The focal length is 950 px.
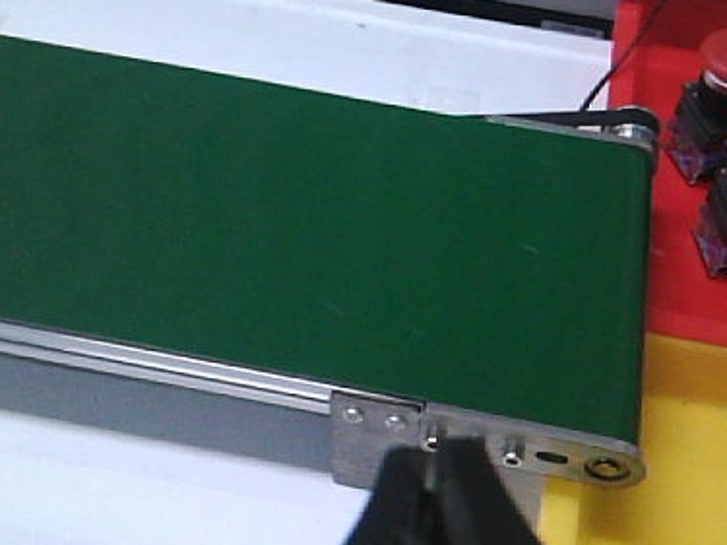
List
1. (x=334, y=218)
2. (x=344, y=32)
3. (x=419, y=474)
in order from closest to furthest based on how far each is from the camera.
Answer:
(x=419, y=474)
(x=334, y=218)
(x=344, y=32)

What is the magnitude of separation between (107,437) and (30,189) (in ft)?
0.350

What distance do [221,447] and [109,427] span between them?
1.89 inches

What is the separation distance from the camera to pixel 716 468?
398 mm

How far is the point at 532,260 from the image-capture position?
1.243ft

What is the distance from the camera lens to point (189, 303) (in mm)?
364

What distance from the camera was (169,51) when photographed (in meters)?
0.559

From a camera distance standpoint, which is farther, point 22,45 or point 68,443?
point 22,45

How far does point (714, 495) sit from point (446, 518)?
1.100 ft

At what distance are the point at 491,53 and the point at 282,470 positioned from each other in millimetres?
290

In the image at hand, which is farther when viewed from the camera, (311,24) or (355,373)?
(311,24)

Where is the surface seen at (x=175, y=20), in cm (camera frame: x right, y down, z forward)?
(-11.1, -15.0, 57.6)

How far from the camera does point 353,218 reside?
391 millimetres

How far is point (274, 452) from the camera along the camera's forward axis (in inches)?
15.94

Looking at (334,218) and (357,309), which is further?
(334,218)

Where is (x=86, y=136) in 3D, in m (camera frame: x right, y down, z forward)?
(-0.117, -0.058, 0.415)

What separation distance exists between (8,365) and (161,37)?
8.99 inches

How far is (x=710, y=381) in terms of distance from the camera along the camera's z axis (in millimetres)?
410

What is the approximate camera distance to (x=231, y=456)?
0.403 m

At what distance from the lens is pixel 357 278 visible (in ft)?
1.222

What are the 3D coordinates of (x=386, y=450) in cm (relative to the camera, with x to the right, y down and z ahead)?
(0.9, 6.8, 36.4)

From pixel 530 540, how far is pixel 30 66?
407 millimetres

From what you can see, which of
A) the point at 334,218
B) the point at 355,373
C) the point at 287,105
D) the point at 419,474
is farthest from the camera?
the point at 287,105
